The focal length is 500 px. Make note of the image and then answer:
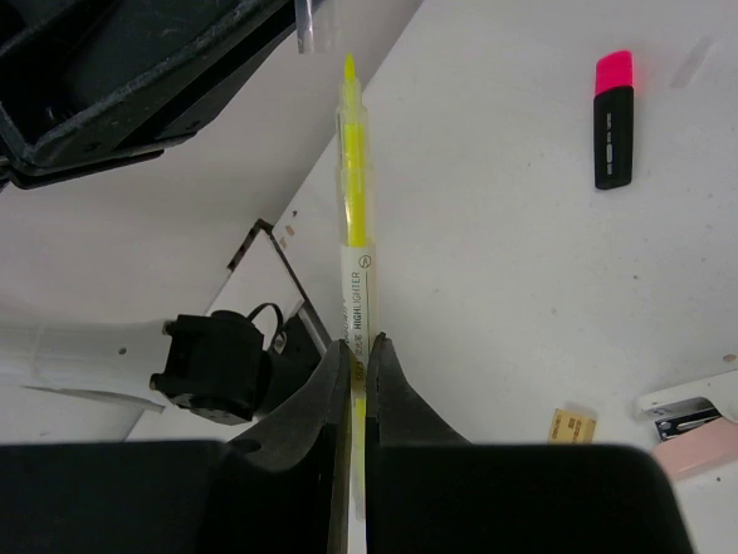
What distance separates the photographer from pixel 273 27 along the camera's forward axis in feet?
0.378

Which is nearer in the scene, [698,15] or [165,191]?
[698,15]

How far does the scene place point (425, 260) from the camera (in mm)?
450

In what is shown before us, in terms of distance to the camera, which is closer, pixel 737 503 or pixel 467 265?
pixel 737 503

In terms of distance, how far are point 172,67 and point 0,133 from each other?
0.048 meters

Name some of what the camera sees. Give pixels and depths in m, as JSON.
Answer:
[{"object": "small eraser", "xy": [573, 426], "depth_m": 0.286}, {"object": "pink-capped marker", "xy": [614, 119], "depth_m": 0.337}, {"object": "yellow stick", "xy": [353, 181], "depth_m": 0.127}]

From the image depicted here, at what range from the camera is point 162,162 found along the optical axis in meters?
0.637

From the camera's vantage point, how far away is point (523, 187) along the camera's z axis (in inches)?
15.50

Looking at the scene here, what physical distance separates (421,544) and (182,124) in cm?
14.4

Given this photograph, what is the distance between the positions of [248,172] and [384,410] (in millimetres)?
645

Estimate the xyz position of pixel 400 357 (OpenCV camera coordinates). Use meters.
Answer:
(0.027, 0.070, 0.430)

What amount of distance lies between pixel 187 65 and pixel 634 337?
0.279 meters

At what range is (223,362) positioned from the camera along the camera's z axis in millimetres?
403

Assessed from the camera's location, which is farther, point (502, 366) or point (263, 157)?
point (263, 157)

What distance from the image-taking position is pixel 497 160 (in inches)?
16.79

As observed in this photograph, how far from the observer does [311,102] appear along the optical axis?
0.670 m

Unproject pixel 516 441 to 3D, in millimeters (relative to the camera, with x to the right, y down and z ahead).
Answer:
(98, 110, 325)

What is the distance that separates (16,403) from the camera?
0.737 metres
